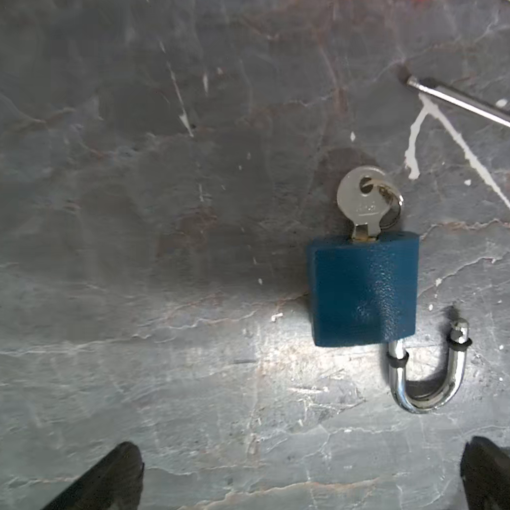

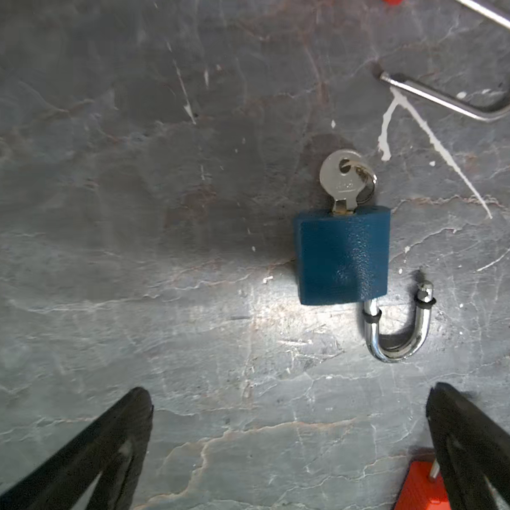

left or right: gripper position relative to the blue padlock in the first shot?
Left.
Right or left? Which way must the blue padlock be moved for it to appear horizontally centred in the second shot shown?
Left.
